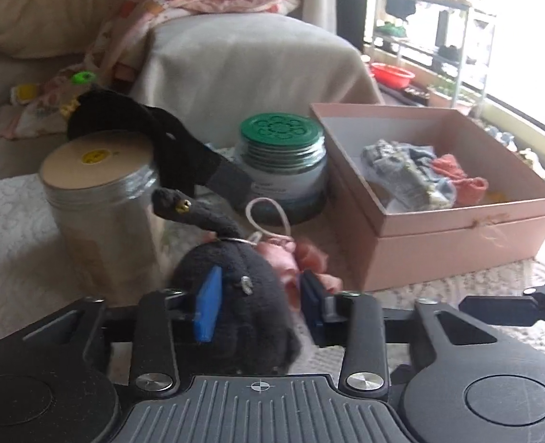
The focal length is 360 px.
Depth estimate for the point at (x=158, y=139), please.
19.9 centimetres
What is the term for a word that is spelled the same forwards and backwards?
Such a word is called a palindrome.
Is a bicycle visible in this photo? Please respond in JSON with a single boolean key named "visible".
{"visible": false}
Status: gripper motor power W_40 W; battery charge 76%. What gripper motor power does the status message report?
W_40 W
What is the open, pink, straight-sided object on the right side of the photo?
A pink box
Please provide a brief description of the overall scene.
Several containers and a dark, rounded bundle stand on a pale, speckled surface, with black gripper parts visible in the foreground. Behind them are a fabric-covered piece of furniture and, to the right, a rack beside a bright window.
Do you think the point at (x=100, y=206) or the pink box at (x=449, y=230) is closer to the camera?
the point at (x=100, y=206)
